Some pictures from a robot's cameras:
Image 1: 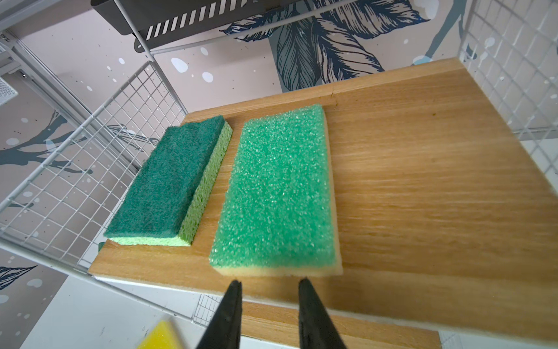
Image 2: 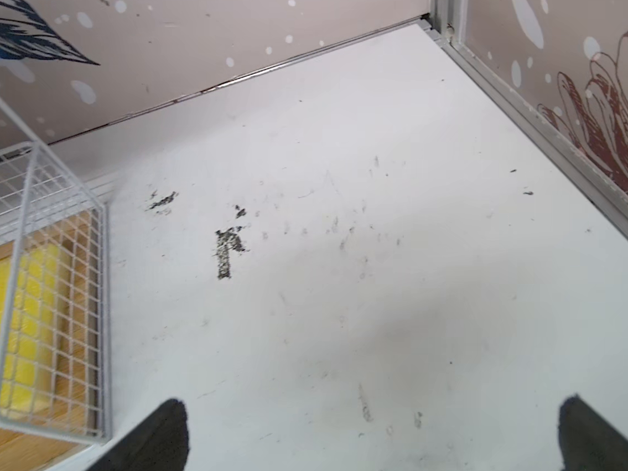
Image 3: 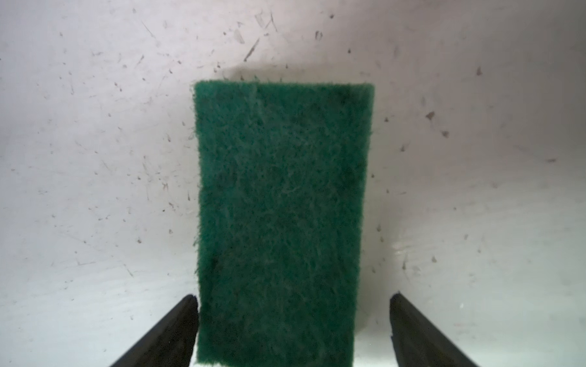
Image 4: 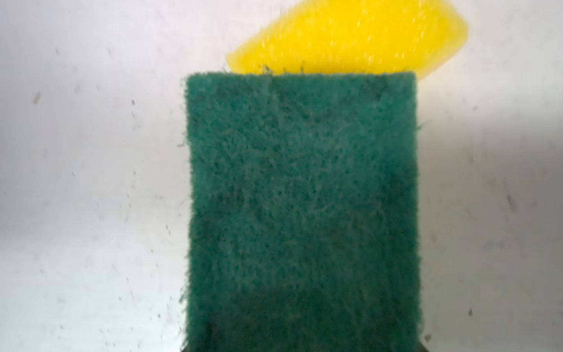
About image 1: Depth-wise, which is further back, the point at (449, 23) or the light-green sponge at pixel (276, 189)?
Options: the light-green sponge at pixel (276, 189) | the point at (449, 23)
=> the point at (449, 23)
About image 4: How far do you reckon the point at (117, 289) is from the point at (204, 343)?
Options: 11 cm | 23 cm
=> 11 cm
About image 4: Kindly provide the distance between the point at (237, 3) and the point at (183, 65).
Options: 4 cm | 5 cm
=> 5 cm
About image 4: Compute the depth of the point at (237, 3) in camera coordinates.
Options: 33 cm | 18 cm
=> 18 cm
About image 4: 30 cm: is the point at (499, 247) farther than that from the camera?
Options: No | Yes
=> No
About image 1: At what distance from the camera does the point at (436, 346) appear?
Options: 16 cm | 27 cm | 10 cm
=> 27 cm
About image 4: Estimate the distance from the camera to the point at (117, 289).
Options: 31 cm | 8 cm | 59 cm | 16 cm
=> 16 cm
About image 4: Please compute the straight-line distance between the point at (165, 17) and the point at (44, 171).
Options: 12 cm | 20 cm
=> 12 cm
